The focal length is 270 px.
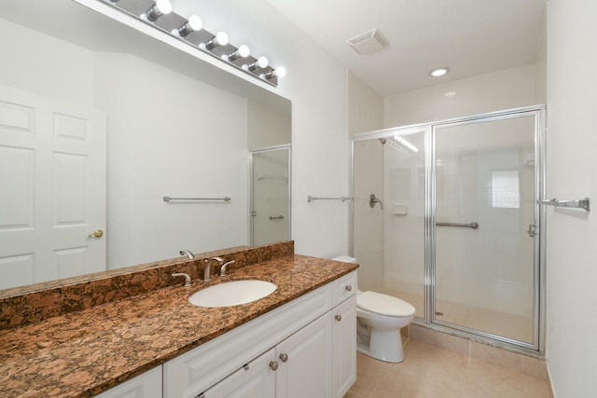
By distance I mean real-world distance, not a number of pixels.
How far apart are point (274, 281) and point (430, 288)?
1716 millimetres

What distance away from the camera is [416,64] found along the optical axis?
8.42 feet

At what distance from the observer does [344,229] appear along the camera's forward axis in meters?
2.64

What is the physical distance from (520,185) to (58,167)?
114 inches

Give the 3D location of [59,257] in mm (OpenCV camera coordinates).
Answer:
(-852, 209, 960)

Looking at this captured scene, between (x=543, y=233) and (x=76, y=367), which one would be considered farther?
(x=543, y=233)

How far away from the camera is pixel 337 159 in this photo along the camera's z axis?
2551 millimetres

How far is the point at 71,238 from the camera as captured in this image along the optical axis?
98cm

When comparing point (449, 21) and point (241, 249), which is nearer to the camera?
point (241, 249)

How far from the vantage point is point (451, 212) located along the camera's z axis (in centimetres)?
252

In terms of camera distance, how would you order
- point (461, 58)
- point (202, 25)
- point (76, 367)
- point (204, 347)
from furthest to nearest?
1. point (461, 58)
2. point (202, 25)
3. point (204, 347)
4. point (76, 367)

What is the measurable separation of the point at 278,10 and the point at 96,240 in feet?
5.90

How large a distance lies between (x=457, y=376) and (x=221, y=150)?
2.18 meters

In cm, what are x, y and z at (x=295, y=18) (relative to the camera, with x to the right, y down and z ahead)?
(-2, -131, 195)

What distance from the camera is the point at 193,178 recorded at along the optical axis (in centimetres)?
138

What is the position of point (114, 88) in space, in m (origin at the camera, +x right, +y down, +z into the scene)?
(-0.74, -0.44, 1.08)

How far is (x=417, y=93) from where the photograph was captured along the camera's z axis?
3.16 metres

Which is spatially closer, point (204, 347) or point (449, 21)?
point (204, 347)

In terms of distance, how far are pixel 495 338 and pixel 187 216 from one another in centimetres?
240

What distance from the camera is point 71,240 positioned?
3.23 ft

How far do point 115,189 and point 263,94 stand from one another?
106 cm

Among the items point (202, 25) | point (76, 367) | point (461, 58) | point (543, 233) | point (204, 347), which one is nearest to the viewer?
point (76, 367)

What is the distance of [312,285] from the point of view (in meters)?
1.26
